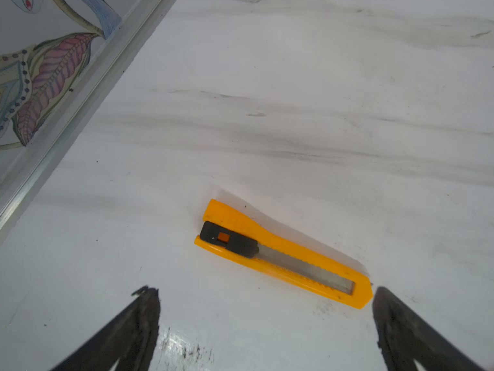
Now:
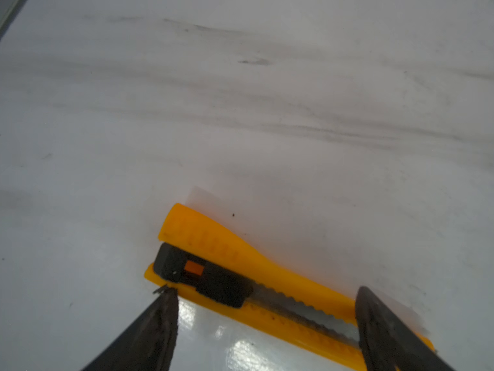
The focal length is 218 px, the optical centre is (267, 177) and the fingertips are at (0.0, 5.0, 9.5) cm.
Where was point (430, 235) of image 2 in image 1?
[365, 214]
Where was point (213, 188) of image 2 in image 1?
[232, 189]
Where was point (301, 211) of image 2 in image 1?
[287, 202]
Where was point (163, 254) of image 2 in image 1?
[205, 228]
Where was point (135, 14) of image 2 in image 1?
[183, 88]
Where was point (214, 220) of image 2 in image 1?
[234, 209]
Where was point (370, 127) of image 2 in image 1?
[326, 151]
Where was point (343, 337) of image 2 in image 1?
[315, 276]
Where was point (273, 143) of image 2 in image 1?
[268, 162]
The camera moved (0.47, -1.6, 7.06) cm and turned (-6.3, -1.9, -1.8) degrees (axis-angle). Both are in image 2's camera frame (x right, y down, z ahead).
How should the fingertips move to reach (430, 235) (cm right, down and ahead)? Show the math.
Match in image 1: (365, 214)
Lens distortion: small
With the camera's turn undone = (365, 214) rotated by (6.3, 1.9, 1.8) degrees = (372, 193)
Disparity in x = 372 - 430 = -58 px
Pixels from centre = 372 - 267 = 105 px
Depth = (focal length * move right - pixels from centre * move ahead) / disparity = (218 * 0.47 - 105 * 7.06) / (-58) = (102.46 - 741.3) / (-58) = -638.84 / (-58) = 11.0 cm
Right of the camera ≈ 8.3 cm
Down from the camera ≈ 2.7 cm
Offset = (right, down, depth) - fingertips = (8.3, 2.7, 11.0) - (0.0, 5.0, 9.5) = (8.3, -2.3, 1.5) cm
Would the fingertips close on that exact spot? no
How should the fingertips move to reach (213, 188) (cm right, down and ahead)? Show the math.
Match in image 1: (232, 189)
Lens distortion: small
With the camera's turn undone = (232, 189) rotated by (6.3, 1.9, 1.8) degrees = (239, 164)
Disparity in x = 239 - 213 = 26 px
Pixels from centre = 239 - 267 = -28 px
Depth = (focal length * move right - pixels from centre * move ahead) / disparity = (218 * 0.47 - (-28) * 7.06) / 26 = (102.46 - (-197.68)) / 26 = 300.14 / 26 = 11.5 cm
Right of the camera = (x - centre x) * depth / focal length = (213 - 267) * 11.5 / 218 = -2.8 cm
Down from the camera = (y - centre y) * depth / focal length = (188 - 177) * 11.5 / 218 = 0.6 cm
Offset = (right, down, depth) - fingertips = (-2.8, 0.6, 11.5) - (0.0, 5.0, 9.5) = (-2.8, -4.4, 2.0) cm
Would the fingertips close on that exact spot? no
